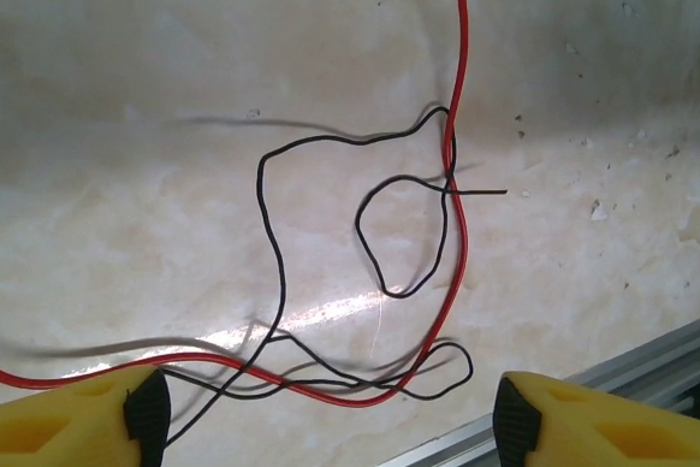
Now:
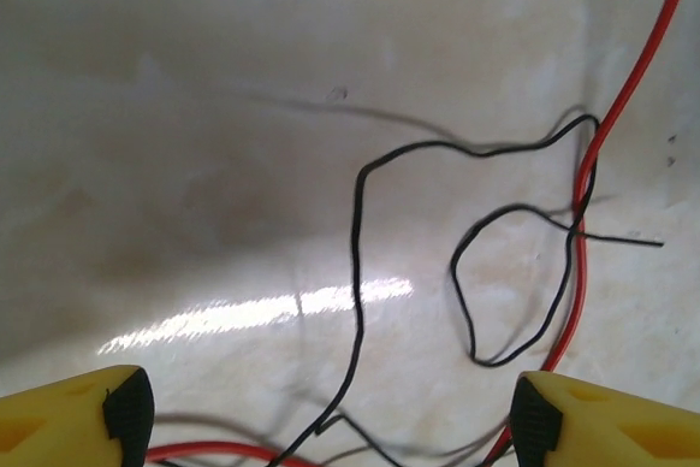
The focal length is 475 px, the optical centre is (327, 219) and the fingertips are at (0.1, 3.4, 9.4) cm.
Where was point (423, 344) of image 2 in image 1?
[344, 282]
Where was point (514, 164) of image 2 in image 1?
[391, 147]
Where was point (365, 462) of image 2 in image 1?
[314, 373]
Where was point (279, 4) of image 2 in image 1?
[207, 62]
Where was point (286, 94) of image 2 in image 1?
[219, 117]
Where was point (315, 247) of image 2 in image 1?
[252, 217]
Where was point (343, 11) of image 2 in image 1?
[249, 60]
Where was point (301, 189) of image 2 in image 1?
[236, 178]
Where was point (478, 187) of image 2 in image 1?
[366, 166]
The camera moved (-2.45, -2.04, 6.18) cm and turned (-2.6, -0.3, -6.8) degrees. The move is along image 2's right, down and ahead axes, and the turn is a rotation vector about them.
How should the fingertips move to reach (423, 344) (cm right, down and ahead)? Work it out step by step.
Same point in image 1: (344, 282)
Lens distortion: small
Without the rotation = (344, 282) rotated by (2.6, 0.3, 6.8) degrees = (340, 262)
Shift in x = 340 − 423 = -83 px
Pixels from centre = 340 − 327 = 13 px
Depth = (focal length × move right − pixels from centre × move ahead) ÷ shift = (475 × (-2.45) − 13 × 6.18) ÷ (-83) = (-1163.75 − 80.34) ÷ (-83) = -1244.09 ÷ (-83) = 15.0 cm
Right of the camera = (x − centre x) × depth ÷ focal length = (423 − 327) × 15.0 ÷ 475 = 3.0 cm
Down from the camera = (y − centre y) × depth ÷ focal length = (344 − 219) × 15.0 ÷ 475 = 3.9 cm
From the fingertips = (right, down, depth) − fingertips = (3.0, 3.9, 15.0) − (0.1, 3.4, 9.4) = (2.9, 0.5, 5.6) cm
Between the fingers? no
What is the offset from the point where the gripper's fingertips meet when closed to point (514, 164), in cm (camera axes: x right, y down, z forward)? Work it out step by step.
Same point in image 1: (391, 147)
Lens distortion: small
Without the rotation = (391, 147) rotated by (2.6, 0.3, 6.8) degrees = (403, 133)
Shift in x = 403 − 514 = -111 px
Pixels from centre = 403 − 327 = 76 px
Depth = (focal length × move right − pixels from centre × move ahead) ÷ shift = (475 × (-2.45) − 76 × 6.18) ÷ (-111) = (-1163.75 − 469.68) ÷ (-111) = -1633.43 ÷ (-111) = 14.7 cm
Right of the camera = (x − centre x) × depth ÷ focal length = (514 − 327) × 14.7 ÷ 475 = 5.8 cm
Down from the camera = (y − centre y) × depth ÷ focal length = (164 − 219) × 14.7 ÷ 475 = -1.7 cm
From the fingertips = (right, down, depth) − fingertips = (5.8, -1.7, 14.7) − (0.1, 3.4, 9.4) = (5.7, -5.1, 5.3) cm
Between the fingers? no
